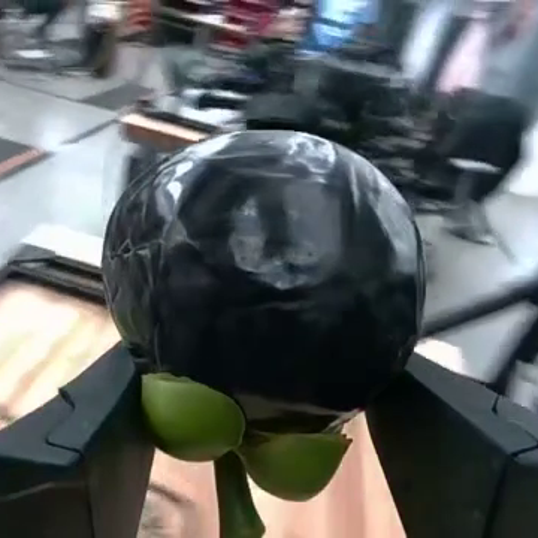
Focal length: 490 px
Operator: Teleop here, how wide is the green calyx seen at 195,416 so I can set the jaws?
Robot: 17 mm
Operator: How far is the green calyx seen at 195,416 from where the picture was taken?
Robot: 82 mm
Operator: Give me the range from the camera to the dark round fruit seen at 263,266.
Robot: 80 mm
